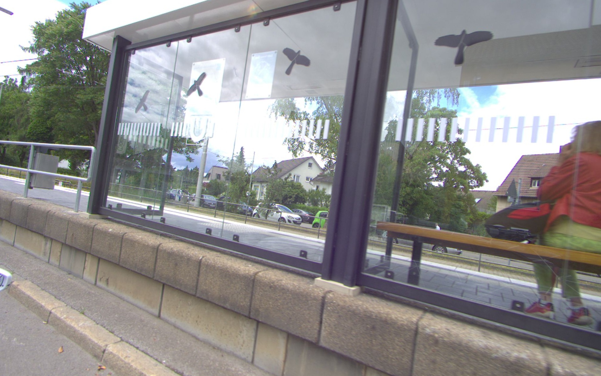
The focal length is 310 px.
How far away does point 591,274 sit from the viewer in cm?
188

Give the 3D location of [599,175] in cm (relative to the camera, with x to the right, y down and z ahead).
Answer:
(175, -12, 181)

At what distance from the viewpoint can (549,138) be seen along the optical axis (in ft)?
5.61

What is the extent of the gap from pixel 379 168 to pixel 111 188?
3.52 metres

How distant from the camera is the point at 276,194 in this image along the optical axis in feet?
64.4

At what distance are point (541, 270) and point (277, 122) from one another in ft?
7.40

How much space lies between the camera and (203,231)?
14.2 ft

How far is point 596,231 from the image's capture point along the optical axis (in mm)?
1819

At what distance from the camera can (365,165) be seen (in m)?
2.16

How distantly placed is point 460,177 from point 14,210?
599 cm

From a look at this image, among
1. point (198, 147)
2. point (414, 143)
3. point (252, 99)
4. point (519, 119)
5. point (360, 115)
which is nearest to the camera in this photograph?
point (519, 119)

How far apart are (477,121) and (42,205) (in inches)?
230

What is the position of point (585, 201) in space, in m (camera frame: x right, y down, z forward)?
(1.70, 0.03, 1.85)

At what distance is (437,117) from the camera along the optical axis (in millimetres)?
2023

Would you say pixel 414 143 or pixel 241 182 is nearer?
pixel 414 143

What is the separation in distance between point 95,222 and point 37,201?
7.81ft

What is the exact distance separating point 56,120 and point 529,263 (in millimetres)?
42514

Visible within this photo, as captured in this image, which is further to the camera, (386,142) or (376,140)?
(386,142)

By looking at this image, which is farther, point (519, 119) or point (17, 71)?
point (17, 71)

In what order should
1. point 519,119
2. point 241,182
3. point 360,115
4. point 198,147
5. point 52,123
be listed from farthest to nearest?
point 52,123, point 241,182, point 198,147, point 360,115, point 519,119

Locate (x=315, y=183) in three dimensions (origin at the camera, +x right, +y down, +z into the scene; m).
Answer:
(2.27, -2.06, 51.31)

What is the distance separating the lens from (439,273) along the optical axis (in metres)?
9.76

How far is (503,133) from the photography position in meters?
1.85
